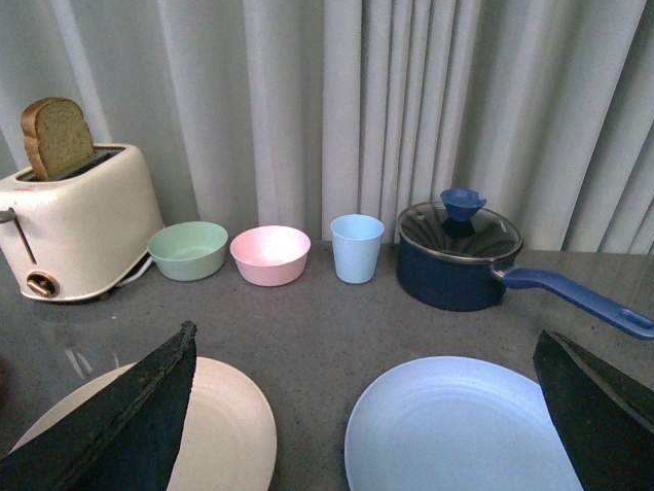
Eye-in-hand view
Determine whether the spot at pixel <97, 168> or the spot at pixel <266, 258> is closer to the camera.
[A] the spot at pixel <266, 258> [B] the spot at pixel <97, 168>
B
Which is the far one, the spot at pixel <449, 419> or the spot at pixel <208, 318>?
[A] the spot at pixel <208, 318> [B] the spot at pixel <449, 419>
A
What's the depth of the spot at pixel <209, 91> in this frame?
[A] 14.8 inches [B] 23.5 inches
B
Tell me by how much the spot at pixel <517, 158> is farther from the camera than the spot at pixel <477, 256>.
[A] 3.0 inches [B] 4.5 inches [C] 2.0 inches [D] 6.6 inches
B
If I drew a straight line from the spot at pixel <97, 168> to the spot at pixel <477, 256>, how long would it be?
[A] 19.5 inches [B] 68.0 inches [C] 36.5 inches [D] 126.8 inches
A
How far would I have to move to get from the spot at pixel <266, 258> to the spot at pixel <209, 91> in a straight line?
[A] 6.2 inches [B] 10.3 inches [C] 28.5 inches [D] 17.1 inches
B
